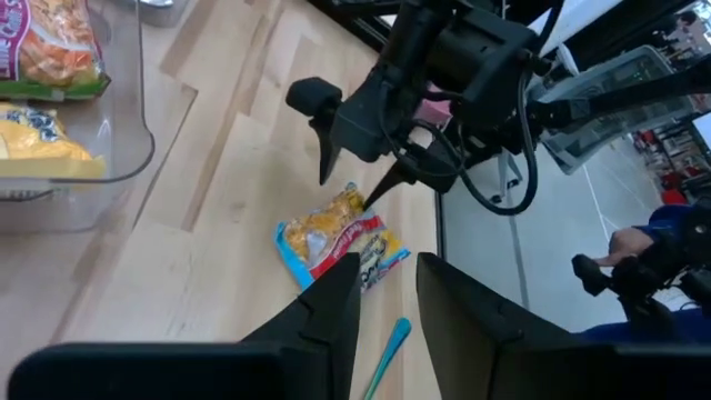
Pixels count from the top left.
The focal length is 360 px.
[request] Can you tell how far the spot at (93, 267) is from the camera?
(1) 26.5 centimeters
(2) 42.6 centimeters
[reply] (1)
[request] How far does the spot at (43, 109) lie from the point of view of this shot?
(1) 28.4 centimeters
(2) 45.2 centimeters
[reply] (1)
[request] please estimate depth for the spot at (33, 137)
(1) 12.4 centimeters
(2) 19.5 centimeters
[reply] (2)
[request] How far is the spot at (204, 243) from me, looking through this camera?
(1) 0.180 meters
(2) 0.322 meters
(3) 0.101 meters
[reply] (2)
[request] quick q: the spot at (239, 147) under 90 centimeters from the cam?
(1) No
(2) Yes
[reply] (2)
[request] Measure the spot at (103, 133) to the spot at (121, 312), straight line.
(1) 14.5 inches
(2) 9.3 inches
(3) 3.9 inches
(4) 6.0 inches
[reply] (4)
